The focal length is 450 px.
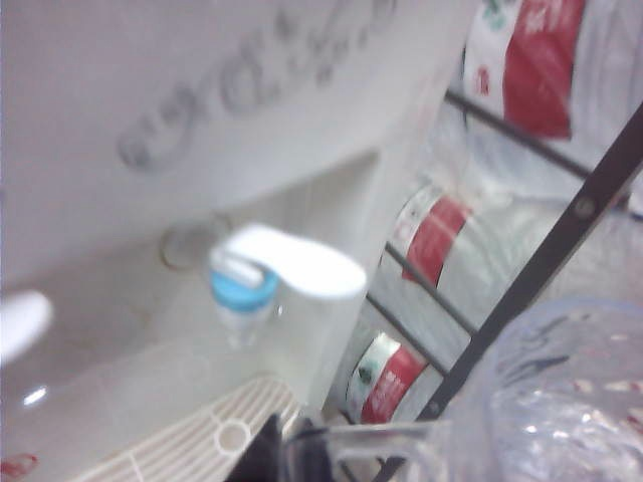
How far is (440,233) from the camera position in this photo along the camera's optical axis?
53.8cm

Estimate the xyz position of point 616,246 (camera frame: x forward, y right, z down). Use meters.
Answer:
(0.440, 0.275, 0.004)

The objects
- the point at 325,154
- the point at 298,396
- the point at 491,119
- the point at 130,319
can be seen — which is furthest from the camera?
the point at 491,119

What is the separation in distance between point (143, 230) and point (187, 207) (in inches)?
0.51

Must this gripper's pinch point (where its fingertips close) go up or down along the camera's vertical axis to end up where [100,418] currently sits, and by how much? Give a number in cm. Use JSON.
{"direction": "down", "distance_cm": 5.8}

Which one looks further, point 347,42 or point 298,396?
point 298,396

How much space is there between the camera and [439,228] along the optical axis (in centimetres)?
54.3

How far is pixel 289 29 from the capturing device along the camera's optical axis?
4.40 inches

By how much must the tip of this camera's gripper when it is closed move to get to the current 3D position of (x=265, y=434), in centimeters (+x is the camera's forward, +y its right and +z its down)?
(-0.8, -0.3, -0.1)

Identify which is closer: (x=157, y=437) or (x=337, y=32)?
(x=337, y=32)

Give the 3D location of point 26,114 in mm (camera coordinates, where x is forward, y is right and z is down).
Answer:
(88, -58, -24)

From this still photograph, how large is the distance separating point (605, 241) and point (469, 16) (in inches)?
14.35

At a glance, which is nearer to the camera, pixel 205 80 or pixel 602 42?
pixel 205 80

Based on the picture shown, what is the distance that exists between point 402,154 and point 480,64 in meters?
0.245

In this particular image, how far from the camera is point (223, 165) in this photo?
12.5 cm

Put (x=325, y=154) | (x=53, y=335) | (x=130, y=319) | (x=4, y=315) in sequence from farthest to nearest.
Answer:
(x=130, y=319), (x=53, y=335), (x=325, y=154), (x=4, y=315)

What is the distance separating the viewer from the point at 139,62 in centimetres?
9.4

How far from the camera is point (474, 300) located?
18.68 inches

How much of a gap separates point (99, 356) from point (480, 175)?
1.201ft

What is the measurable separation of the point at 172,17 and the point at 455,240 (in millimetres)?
464

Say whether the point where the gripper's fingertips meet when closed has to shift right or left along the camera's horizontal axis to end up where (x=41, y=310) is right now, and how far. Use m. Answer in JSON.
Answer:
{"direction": "left", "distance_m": 0.063}

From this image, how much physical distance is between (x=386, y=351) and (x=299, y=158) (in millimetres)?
643

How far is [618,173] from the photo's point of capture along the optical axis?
0.930 feet

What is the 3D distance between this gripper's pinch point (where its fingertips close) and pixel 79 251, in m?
0.067

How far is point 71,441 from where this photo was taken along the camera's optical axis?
24.8 centimetres

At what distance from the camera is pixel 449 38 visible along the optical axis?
6.14 inches

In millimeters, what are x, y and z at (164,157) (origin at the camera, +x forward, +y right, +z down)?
(112, -41, -21)
